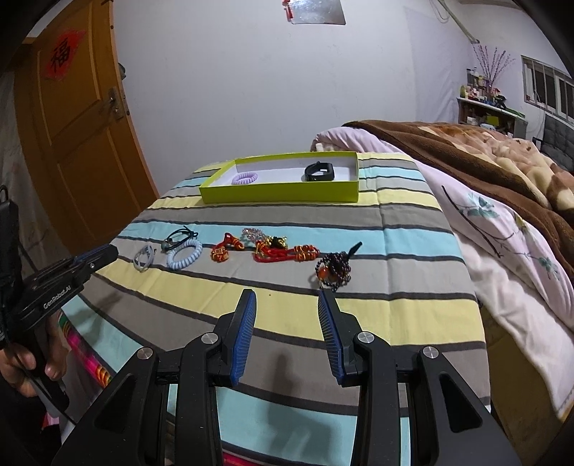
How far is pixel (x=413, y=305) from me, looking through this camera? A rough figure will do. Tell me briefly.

17 cm from the camera.

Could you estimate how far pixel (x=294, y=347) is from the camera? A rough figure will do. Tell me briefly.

Roughly 16 cm.

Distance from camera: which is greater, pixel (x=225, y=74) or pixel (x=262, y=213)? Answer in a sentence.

It would be pixel (x=225, y=74).

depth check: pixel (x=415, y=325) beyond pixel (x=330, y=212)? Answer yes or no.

no

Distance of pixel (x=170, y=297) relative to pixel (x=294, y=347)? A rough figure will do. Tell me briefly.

Close to 15 cm.

